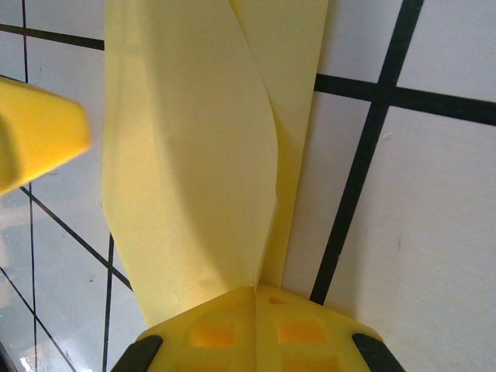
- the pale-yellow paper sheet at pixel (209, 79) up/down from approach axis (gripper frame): 61 mm up
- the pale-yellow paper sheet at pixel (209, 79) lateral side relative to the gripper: left
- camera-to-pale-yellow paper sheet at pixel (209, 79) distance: 91 mm
